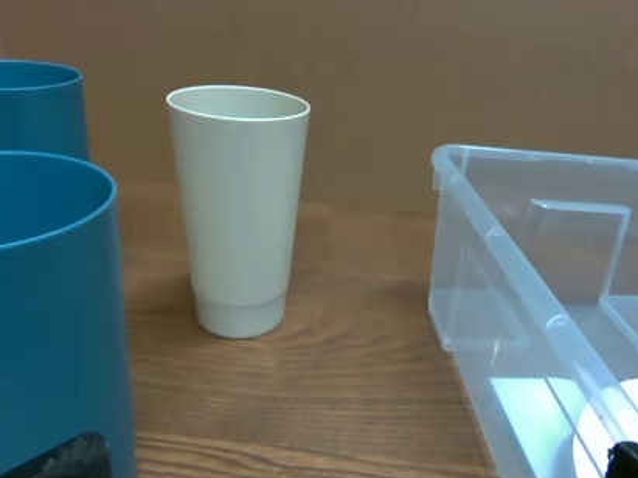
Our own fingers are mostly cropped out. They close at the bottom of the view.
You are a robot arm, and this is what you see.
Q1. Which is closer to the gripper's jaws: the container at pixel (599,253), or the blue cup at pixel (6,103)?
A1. blue cup

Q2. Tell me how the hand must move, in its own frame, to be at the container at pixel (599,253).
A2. right by 0.210 m, down by 0.101 m, forward by 0.337 m

